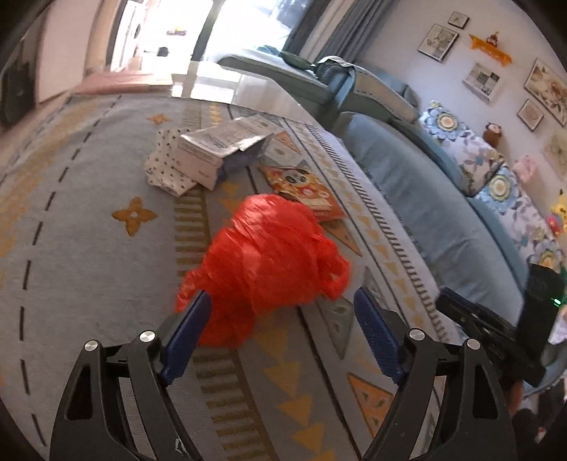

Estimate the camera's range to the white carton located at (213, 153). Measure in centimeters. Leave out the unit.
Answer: 18.3
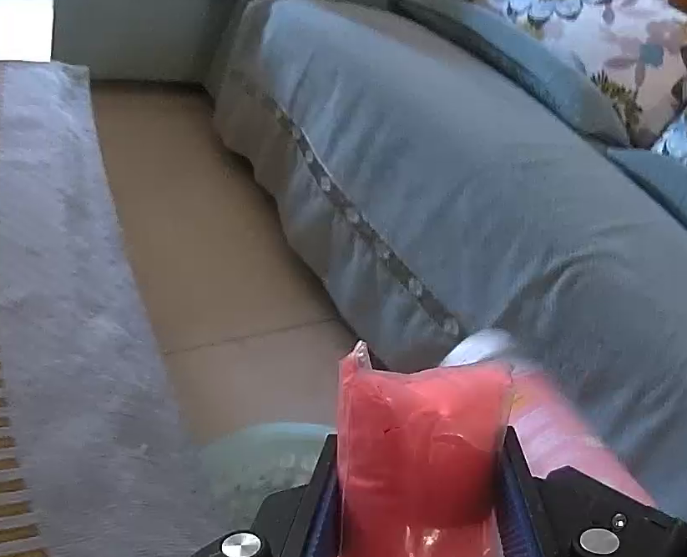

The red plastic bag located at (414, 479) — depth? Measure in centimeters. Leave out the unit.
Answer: 9.7
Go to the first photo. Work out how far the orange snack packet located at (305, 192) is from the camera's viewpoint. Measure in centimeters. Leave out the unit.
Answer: 26.4
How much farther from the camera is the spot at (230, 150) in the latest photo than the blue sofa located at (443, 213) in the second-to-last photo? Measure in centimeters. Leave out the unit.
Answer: 52.7
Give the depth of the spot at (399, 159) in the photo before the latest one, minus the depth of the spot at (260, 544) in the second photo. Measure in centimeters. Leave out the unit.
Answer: 75.8
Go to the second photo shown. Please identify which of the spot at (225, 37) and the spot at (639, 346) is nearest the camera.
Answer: spot at (639, 346)
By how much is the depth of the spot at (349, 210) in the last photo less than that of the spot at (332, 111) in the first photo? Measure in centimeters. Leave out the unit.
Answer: 30.7
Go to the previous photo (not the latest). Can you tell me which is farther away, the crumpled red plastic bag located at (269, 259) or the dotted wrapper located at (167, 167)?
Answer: dotted wrapper
